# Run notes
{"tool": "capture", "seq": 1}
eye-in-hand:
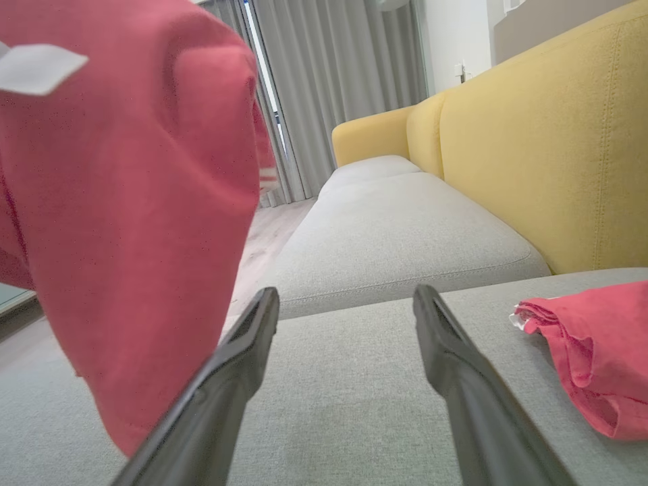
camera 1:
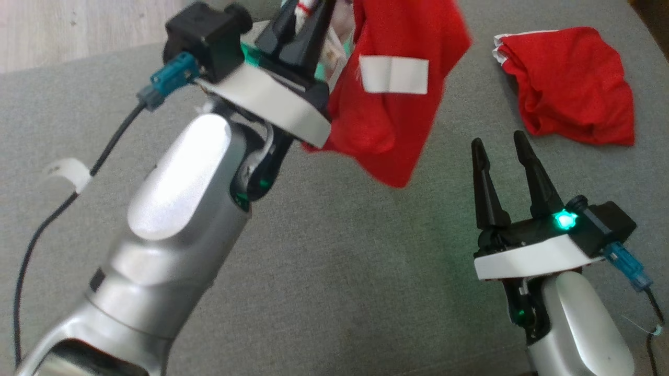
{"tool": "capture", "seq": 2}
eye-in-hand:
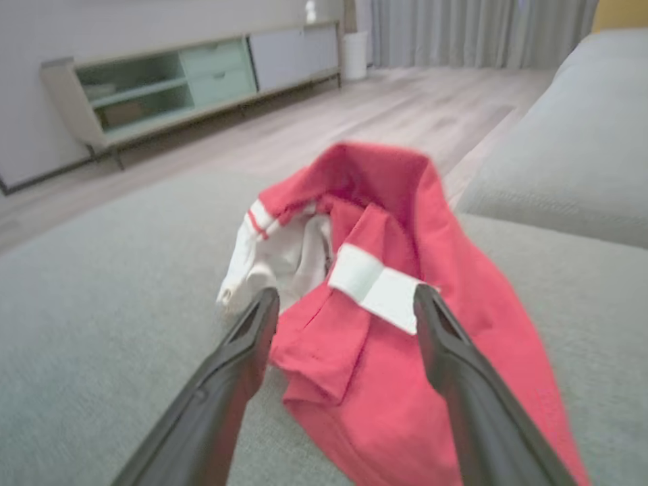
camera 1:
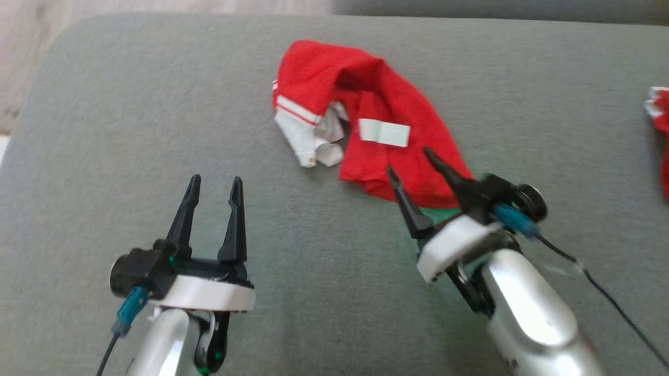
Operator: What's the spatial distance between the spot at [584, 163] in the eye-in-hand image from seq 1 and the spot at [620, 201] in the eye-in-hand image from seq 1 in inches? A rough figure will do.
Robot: Somewhere around 3 inches.
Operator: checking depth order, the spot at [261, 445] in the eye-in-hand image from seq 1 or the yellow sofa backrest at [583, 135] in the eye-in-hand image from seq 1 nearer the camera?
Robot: The spot at [261, 445] in the eye-in-hand image from seq 1 sits closer.
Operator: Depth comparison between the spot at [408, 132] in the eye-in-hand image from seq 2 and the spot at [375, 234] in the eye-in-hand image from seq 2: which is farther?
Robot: I think the spot at [408, 132] in the eye-in-hand image from seq 2.
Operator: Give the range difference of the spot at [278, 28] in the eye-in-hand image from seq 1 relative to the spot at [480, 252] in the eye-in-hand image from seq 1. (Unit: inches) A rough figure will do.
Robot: Roughly 106 inches farther from the camera.
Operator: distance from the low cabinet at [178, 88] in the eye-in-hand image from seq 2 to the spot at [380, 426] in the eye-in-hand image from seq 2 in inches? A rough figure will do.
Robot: Roughly 86 inches in a straight line.
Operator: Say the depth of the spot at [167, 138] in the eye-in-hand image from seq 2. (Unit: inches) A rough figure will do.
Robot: It's roughly 85 inches from the lens.
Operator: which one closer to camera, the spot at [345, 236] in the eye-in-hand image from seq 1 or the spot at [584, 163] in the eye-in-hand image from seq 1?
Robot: The spot at [584, 163] in the eye-in-hand image from seq 1 is the nearer one.
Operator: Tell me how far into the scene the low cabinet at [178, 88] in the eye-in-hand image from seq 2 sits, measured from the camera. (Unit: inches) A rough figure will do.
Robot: That's 76 inches.
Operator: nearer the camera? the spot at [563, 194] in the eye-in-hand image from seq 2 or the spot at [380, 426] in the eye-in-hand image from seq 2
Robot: It's the spot at [380, 426] in the eye-in-hand image from seq 2.
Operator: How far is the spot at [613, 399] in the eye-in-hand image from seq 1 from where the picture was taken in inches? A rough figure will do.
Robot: It's roughly 7 inches from the lens.
